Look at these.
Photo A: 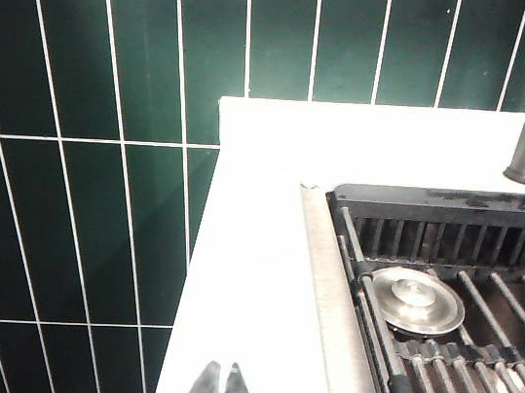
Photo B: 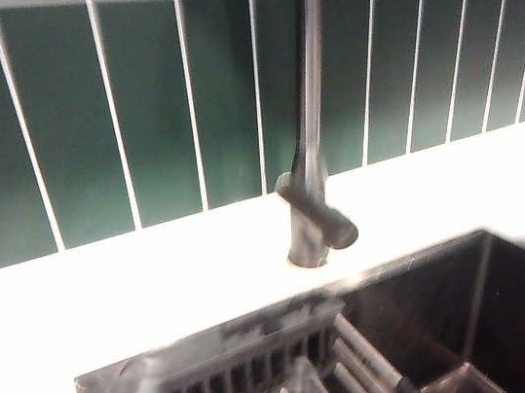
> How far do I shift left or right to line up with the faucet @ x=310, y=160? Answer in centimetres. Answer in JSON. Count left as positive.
{"left_cm": -5}
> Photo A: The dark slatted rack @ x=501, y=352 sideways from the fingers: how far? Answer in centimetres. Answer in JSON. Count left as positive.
{"left_cm": -19}
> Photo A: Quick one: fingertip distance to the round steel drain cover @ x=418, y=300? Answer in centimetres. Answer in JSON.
{"value_cm": 32}
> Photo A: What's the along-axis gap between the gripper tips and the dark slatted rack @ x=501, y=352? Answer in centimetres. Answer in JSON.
{"value_cm": 19}
